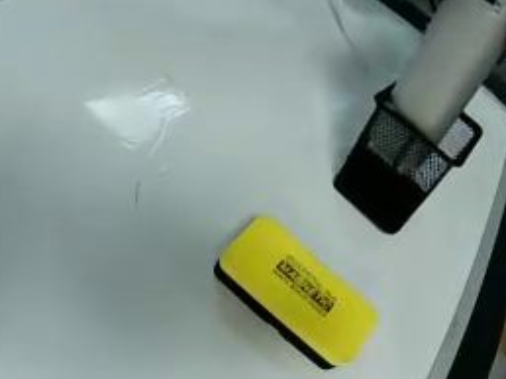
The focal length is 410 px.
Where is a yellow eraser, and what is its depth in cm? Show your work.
Pixel: (275, 275)
Endpoints: (236, 240), (359, 349)
Size in the image = sqrt((359 - 236)**2 + (349 - 240)**2) = 164 px
Actual size ~ 10.9 cm
Depth = focal length * actual size / size in the image = 410 * 10.9 / 164 = 27.2 cm
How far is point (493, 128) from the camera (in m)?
0.531
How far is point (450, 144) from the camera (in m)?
0.314
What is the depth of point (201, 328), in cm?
25.7
